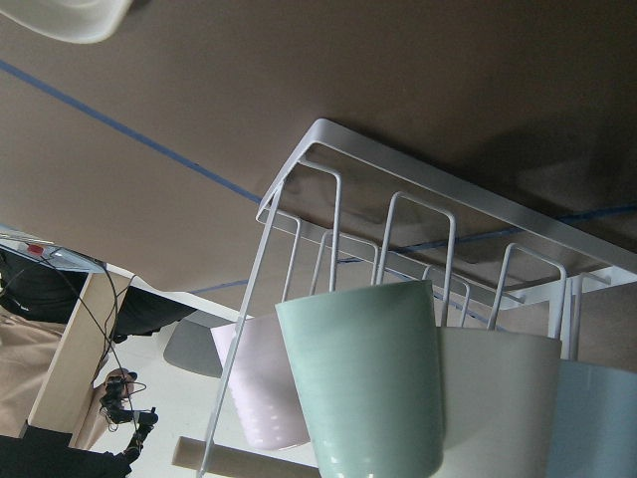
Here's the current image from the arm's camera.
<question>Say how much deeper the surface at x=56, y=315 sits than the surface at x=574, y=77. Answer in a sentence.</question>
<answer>The surface at x=56, y=315 is farther by 129.3 cm.</answer>
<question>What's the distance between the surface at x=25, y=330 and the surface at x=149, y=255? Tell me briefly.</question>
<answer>Around 120.3 cm.</answer>
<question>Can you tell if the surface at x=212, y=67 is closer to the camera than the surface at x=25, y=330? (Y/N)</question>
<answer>Y.</answer>
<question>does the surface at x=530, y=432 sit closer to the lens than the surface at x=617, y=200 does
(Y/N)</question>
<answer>Y.</answer>
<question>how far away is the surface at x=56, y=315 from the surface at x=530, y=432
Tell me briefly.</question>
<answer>157.7 cm</answer>
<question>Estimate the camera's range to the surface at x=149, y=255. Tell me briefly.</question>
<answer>Around 56.1 cm.</answer>
